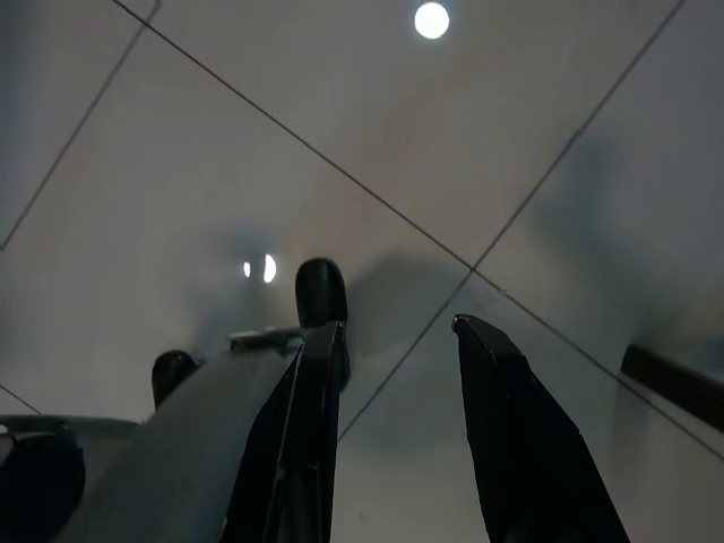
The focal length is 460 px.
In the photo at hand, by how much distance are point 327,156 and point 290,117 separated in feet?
0.258

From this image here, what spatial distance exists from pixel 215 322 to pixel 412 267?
0.304 m

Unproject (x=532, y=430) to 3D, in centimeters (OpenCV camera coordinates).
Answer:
(2.7, 2.7, 7.2)

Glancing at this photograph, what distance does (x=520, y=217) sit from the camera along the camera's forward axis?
2.125 ft

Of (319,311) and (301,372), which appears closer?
(301,372)

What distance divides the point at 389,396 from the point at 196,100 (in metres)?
0.518

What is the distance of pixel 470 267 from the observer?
65.3cm

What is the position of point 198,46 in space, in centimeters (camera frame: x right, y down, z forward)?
(-23.6, -31.2, 65.6)

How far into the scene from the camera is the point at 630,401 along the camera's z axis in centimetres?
67.7

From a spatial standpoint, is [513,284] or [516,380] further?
[513,284]

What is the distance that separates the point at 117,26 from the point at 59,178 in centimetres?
24.0

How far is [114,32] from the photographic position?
0.662 metres

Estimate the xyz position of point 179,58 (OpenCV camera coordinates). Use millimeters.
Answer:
(-265, -297, 659)

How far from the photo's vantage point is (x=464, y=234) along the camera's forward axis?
65.1cm

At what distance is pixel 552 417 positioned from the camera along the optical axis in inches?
2.96

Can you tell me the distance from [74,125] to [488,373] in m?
0.778

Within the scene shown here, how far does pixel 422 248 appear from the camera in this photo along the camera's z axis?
2.144ft

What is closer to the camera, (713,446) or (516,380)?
(516,380)

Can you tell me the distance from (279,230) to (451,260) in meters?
0.253

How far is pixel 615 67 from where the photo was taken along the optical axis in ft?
2.076

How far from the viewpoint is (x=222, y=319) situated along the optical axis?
2.229 ft
